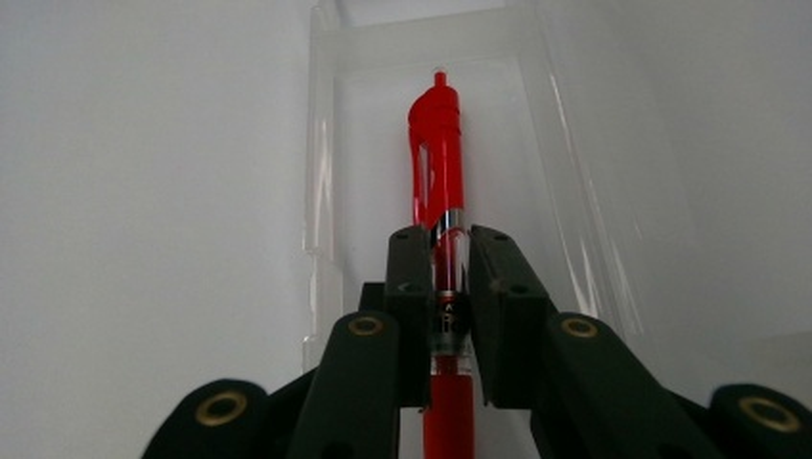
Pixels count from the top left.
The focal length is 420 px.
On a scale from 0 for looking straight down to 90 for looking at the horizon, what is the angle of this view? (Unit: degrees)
23

